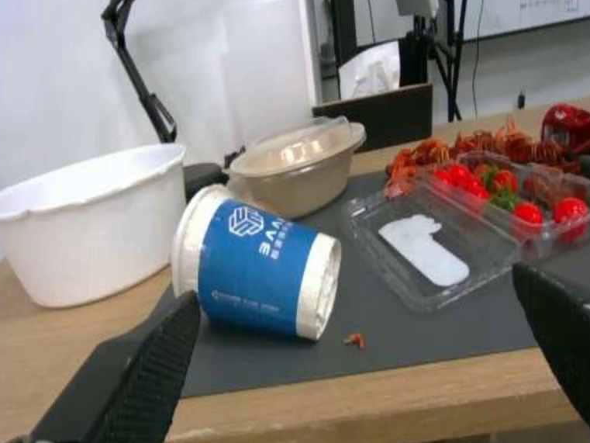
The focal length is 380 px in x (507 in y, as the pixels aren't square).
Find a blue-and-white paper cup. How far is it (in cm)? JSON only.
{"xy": [261, 268], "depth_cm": 28.1}
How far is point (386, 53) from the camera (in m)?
0.738
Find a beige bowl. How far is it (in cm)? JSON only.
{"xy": [299, 168], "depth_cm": 44.8}
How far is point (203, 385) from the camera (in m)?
0.276
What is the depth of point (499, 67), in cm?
265.0
